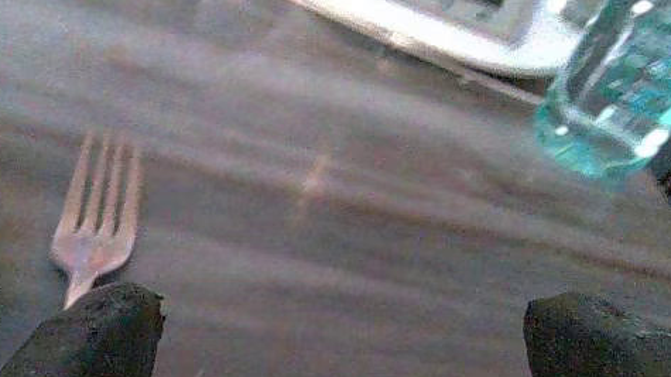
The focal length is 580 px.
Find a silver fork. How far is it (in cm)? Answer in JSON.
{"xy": [93, 239], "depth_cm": 18.1}
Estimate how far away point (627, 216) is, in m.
0.30
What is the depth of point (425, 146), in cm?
30.0
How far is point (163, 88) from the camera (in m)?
0.27
